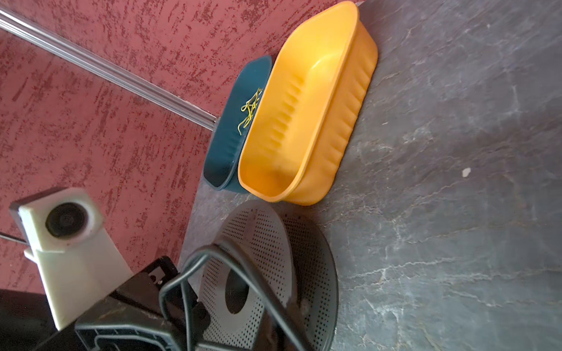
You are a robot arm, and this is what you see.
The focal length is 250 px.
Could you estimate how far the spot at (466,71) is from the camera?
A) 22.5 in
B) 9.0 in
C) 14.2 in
B) 9.0 in
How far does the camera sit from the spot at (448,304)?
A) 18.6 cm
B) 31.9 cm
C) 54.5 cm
A) 18.6 cm
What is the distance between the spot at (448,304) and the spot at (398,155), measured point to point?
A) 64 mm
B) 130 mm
B) 130 mm
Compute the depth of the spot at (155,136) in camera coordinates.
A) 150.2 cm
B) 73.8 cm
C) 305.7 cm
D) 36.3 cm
B) 73.8 cm
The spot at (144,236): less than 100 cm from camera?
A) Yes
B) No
A) Yes
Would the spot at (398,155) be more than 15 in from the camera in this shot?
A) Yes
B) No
B) No
